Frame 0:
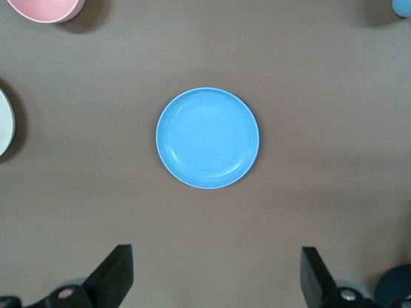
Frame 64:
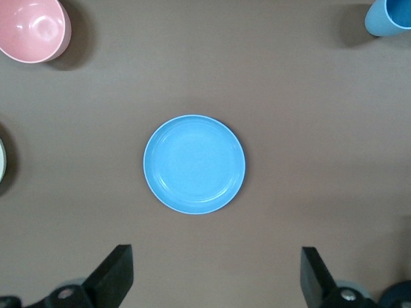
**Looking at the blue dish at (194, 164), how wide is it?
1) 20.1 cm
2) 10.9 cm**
1

